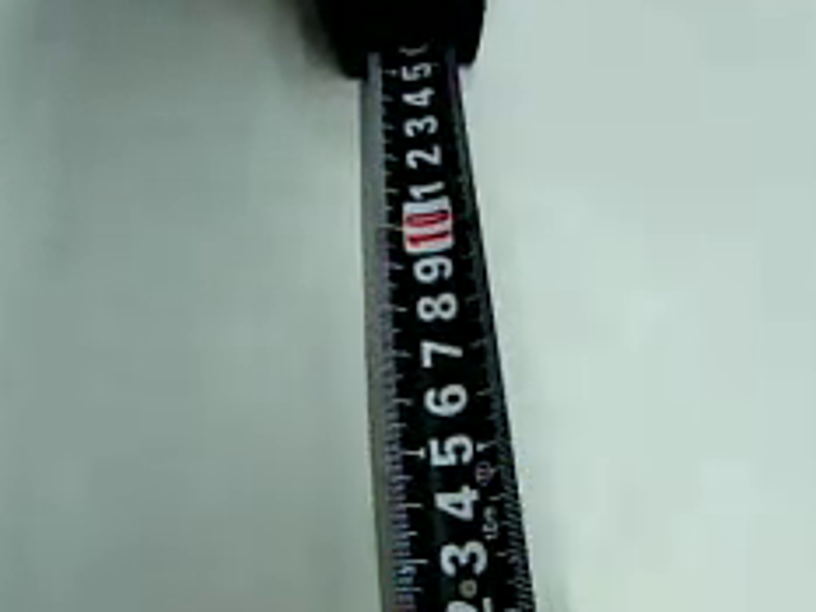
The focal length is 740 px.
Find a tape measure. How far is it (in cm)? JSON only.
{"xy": [464, 610], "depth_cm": 10.9}
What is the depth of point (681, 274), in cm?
17.0
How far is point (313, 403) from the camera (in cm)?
15.8
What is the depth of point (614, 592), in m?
0.14
